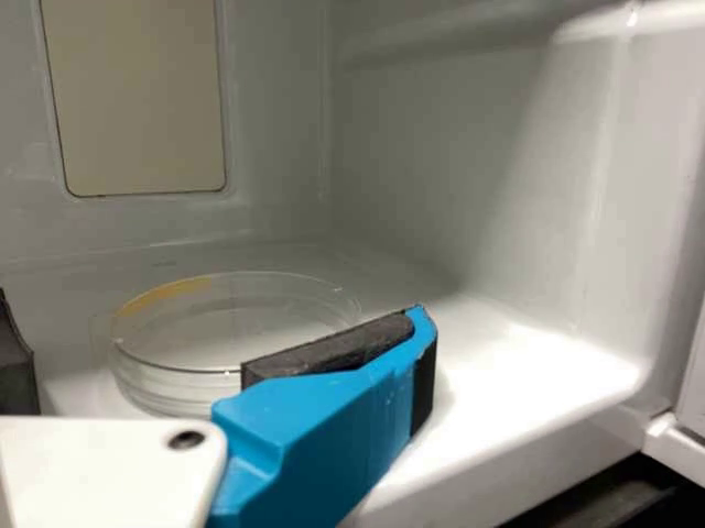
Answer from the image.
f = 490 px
**What's the range from the camera to the point at column 391, row 233, in cm?**
about 31.7 centimetres

**The point at column 510, row 86 or the point at column 426, row 255, which one's closer?**
the point at column 510, row 86

**What's the depth to the point at column 174, row 385, in cm?**
about 16.3 centimetres

**How much distance separates the camera from the point at column 463, row 200, in cm?**
about 25.3 centimetres

